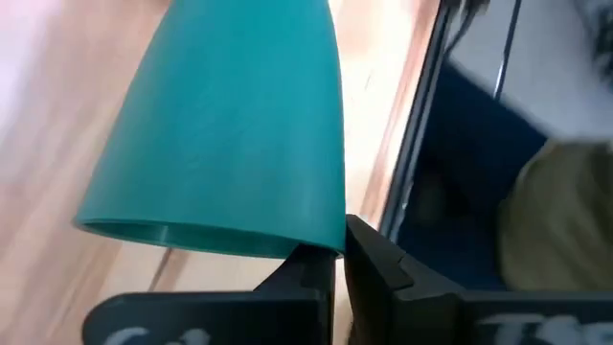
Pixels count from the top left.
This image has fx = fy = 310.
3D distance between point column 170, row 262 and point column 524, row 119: 72.8 centimetres
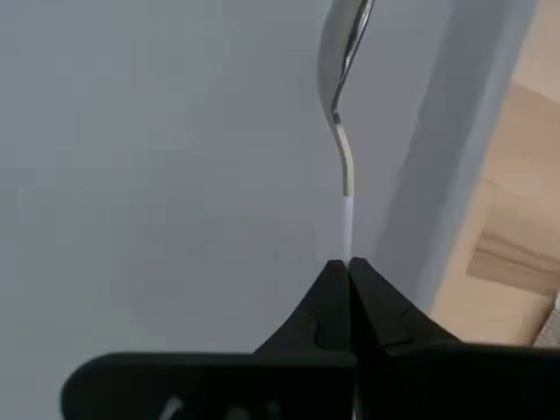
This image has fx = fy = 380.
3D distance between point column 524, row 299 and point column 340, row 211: 12.5 centimetres
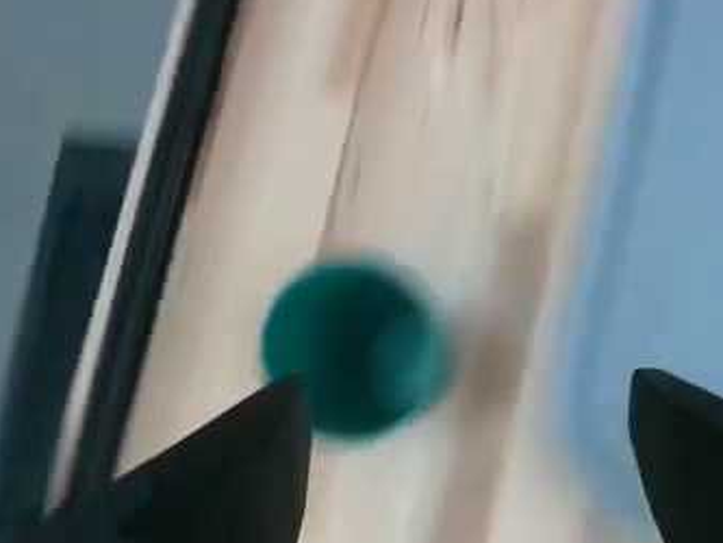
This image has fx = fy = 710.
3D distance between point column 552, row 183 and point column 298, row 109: 16.2 centimetres
